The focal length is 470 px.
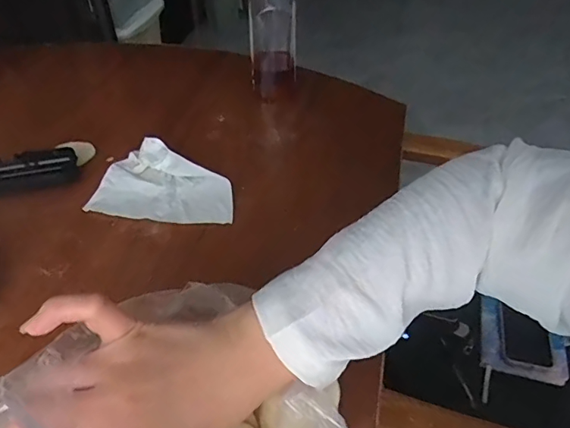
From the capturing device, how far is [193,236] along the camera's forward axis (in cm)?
48.4

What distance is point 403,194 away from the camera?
1.082 ft

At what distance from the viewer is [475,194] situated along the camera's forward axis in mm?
311

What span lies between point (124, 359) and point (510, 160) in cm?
27.2

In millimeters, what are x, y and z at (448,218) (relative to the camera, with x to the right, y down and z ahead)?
(105, 3, 306)

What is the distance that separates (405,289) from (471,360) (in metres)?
0.566

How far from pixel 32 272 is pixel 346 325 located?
0.326 meters

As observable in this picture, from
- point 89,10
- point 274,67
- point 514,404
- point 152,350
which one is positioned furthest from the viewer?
point 89,10

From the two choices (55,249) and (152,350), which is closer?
(152,350)

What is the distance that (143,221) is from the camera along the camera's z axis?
497mm

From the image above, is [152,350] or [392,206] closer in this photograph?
[152,350]

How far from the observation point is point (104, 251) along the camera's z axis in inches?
18.64

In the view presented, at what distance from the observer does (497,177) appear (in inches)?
12.27

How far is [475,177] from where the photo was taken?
0.320 m

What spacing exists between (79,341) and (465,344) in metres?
0.694

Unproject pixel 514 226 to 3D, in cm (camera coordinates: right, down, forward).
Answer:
(14.3, 0.8, 29.6)

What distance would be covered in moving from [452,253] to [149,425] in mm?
206

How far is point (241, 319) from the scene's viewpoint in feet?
0.929

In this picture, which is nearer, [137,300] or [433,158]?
[137,300]

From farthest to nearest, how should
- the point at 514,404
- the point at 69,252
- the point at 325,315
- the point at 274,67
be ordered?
the point at 514,404 > the point at 274,67 > the point at 69,252 > the point at 325,315

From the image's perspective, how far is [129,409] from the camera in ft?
0.777

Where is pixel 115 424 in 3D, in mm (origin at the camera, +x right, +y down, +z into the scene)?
(-84, 105, 234)

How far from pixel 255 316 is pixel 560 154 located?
0.229m
